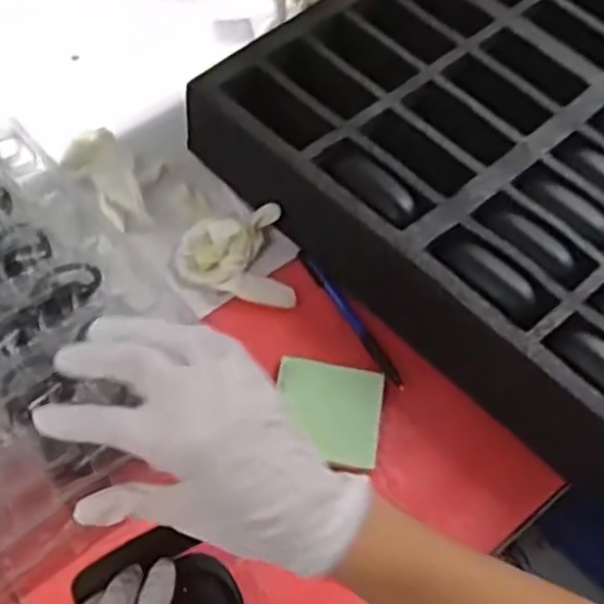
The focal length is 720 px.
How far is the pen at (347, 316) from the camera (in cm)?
54.7
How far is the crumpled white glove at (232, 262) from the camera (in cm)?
56.0
